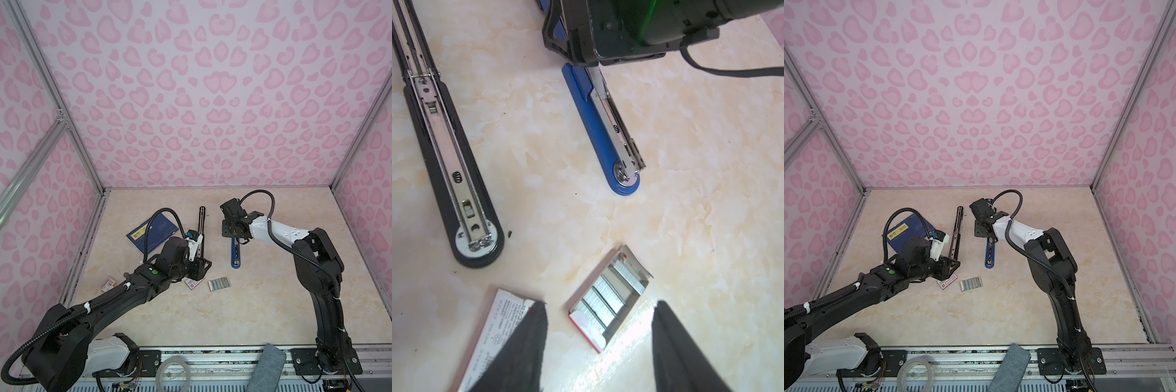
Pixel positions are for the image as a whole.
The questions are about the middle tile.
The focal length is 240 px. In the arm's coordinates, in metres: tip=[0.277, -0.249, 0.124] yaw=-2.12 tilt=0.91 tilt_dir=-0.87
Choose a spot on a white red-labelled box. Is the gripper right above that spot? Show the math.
White red-labelled box: at (499, 330)
Going straight down, the gripper lands at: (542, 298)
Error right in the image: about -0.030 m
Error up in the image: about -0.018 m
Image right, in the arm's axes = (cos(yaw), sin(yaw)) = (cos(-2.12), sin(-2.12)) = (-0.522, -0.853)
Image up, in the arm's axes = (-sin(yaw), cos(yaw)) = (0.853, -0.522)
Move = error right * image right + error up * image up = -0.030 * (-0.522, -0.853) + (-0.018) * (0.853, -0.522) = (0.000, 0.035) m
Target = tip + move = (0.277, -0.249) + (0.000, 0.035) = (0.277, -0.214) m
Distance to move = sqrt(0.000^2 + 0.035^2) = 0.035 m
Lined up (within 0.02 m)? 0.035 >= 0.02, so no
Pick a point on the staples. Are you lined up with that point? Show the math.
Staples: at (608, 300)
Going straight down, the gripper lands at: (542, 298)
Error right in the image: about 0.059 m
Error up in the image: about -0.003 m
Image right, in the arm's axes = (cos(yaw), sin(yaw)) = (cos(-2.12), sin(-2.12)) = (-0.522, -0.853)
Image up, in the arm's axes = (-sin(yaw), cos(yaw)) = (0.853, -0.522)
Move = error right * image right + error up * image up = 0.059 * (-0.522, -0.853) + (-0.003) * (0.853, -0.522) = (-0.033, -0.049) m
Target = tip + move = (0.277, -0.249) + (-0.033, -0.049) = (0.244, -0.298) m
Distance to move = sqrt((-0.033)^2 + (-0.049)^2) = 0.059 m
Lined up (within 0.02 m)? 0.059 >= 0.02, so no
